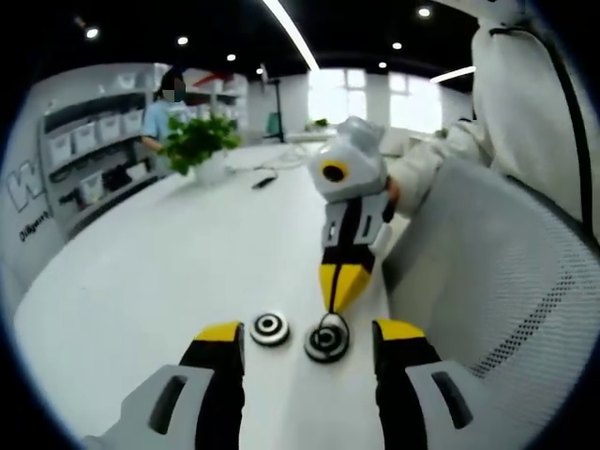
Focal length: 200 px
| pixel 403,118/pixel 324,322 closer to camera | pixel 324,322 |
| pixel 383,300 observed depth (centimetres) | 22.9 |
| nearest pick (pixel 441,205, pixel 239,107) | pixel 441,205 |
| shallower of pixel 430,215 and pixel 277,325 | pixel 277,325 |
